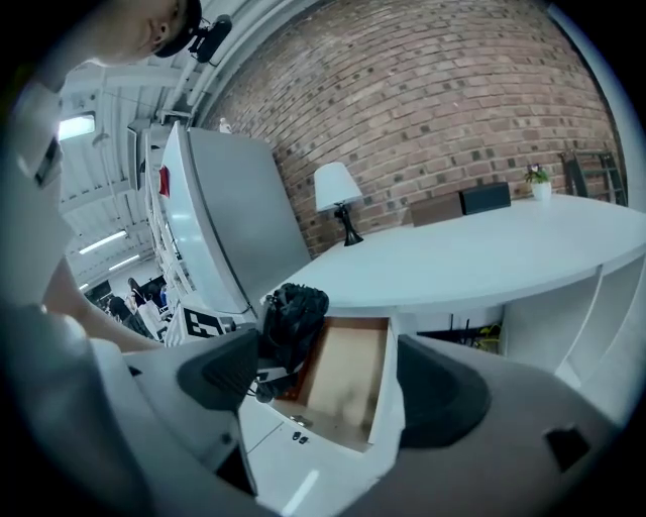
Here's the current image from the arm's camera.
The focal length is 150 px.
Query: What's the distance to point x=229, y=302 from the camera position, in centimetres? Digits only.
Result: 53.1
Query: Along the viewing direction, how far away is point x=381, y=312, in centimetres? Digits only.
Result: 31.5
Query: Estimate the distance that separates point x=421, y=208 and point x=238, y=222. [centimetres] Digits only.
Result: 75.0
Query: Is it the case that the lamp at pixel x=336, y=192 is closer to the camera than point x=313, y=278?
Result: Nope
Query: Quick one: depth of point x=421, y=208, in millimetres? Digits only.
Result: 533
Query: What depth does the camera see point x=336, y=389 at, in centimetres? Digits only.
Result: 35.5
